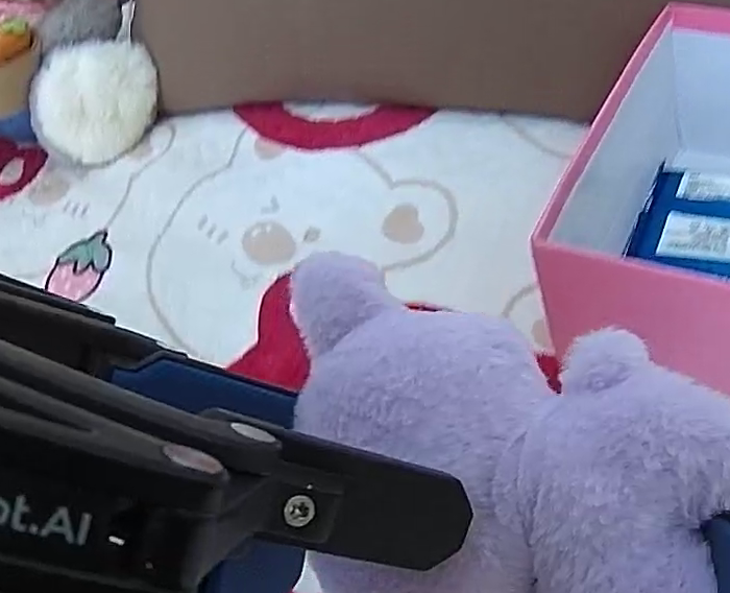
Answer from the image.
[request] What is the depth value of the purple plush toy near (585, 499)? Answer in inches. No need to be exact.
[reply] 5
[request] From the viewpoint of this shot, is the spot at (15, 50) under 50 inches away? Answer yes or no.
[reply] yes
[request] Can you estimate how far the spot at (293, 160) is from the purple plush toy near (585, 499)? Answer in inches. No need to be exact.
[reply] 19
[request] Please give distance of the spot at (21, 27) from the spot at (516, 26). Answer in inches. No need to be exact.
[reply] 17
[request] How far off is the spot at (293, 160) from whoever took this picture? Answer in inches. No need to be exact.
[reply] 23
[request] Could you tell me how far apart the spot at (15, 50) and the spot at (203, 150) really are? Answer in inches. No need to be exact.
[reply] 8
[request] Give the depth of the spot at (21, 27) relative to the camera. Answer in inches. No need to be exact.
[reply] 24
